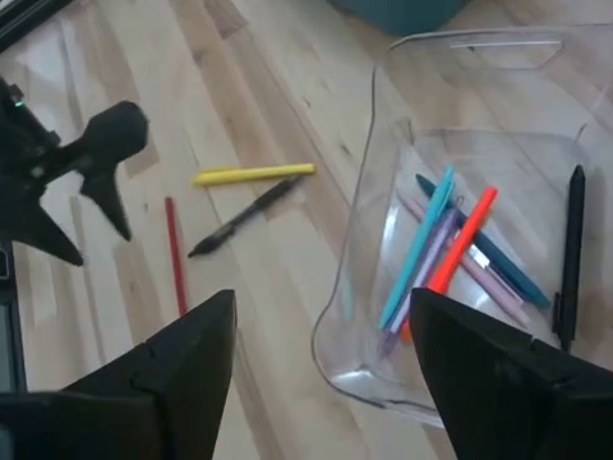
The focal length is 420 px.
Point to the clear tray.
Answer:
[512,77]

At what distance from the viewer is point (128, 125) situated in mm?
289

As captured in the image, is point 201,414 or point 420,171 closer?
point 201,414

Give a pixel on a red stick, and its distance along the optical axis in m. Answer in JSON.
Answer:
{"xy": [174, 256], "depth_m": 0.429}

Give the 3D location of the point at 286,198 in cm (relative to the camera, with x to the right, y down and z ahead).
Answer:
(-2.0, -3.1, 41.4)

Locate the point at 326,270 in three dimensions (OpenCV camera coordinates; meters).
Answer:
(0.017, 0.036, 0.376)

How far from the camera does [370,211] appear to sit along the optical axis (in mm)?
383

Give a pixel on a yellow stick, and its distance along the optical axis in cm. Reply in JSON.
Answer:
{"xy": [253, 173], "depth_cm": 42.8}

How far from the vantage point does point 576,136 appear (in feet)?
1.160

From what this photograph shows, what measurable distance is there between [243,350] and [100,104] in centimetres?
40.1

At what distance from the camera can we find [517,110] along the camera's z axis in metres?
0.376

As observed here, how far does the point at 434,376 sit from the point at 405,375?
254mm

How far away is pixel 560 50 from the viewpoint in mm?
383

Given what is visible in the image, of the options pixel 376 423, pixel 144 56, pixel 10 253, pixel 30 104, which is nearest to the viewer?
pixel 376 423

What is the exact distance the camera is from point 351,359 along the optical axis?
1.127 feet

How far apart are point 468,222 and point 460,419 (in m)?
0.276

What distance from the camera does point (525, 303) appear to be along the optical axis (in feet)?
1.052

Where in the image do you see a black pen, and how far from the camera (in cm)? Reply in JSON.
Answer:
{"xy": [244, 217], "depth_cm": 41.8}

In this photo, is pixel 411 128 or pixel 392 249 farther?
pixel 411 128

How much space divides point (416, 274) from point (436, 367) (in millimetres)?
263

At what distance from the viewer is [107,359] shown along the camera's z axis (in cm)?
41.0
